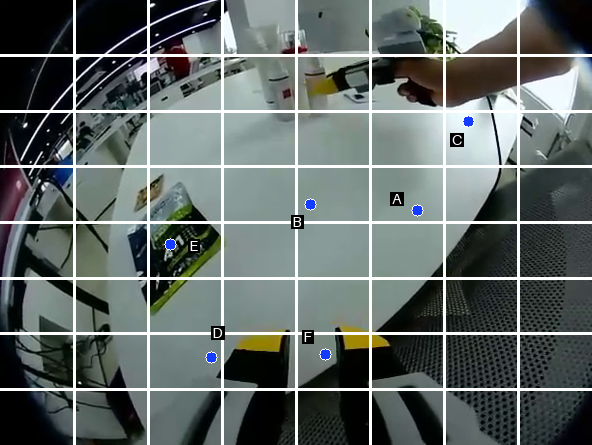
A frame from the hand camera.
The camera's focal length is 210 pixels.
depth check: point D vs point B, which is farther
point B
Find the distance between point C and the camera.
11.5 in
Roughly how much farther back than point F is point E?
3.3 in
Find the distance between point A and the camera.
7.0 in
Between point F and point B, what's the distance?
5.4 in
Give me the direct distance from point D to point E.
5.3 in
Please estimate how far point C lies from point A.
14.2 in
